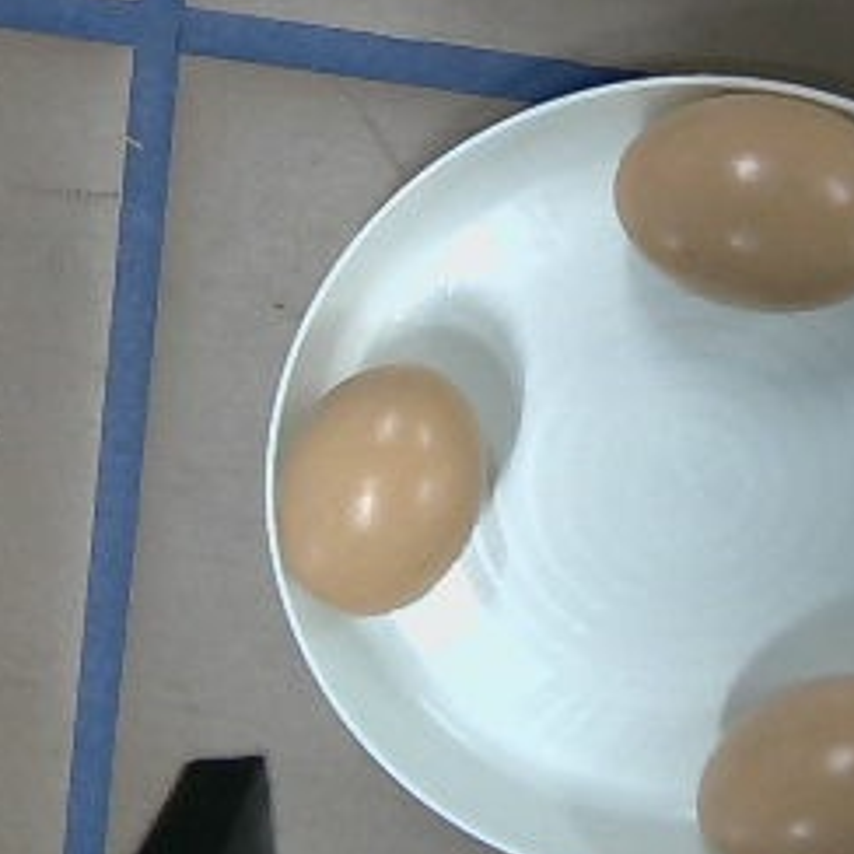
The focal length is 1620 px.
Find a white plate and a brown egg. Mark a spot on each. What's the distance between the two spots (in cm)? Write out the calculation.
White plate: at (743, 502), depth ≈ 36.1 cm
Brown egg: at (376, 509), depth ≈ 32.2 cm
Offset across the image ≈ 7.6 cm
Depth offset = 36.1 - 32.2 = 3.9 cm
Distance = sqrt(offset across the image^2 + depth offset^2) = sqrt(7.6^2 + 3.9^2) = 8.5 cm
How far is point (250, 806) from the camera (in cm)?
13.5
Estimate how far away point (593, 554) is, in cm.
36.5
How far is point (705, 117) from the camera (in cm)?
31.6
